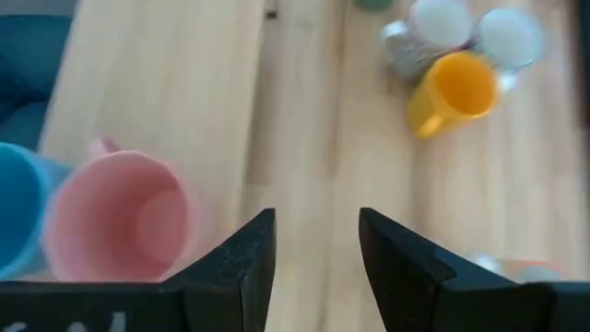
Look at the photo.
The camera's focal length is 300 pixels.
If a tracker's offset is estimated x minus true x (rightward positive), and it put the estimate on the orange mug at pixel (454,100) when the truth was the pink mug at pixel (125,234), is the offset negative or positive? Answer: positive
Interpolating halfway from the orange mug at pixel (454,100) toward the pink mug at pixel (125,234), is the new point to the right or left of where you started? Answer: left
Considering only the pink mug at pixel (125,234) and the orange mug at pixel (454,100), is the pink mug at pixel (125,234) in the background or the foreground? Answer: the foreground
Cropping away the lower part of the picture bit by bit, which of the pink mug at pixel (125,234) or the orange mug at pixel (454,100) is the last to remain? Answer: the orange mug
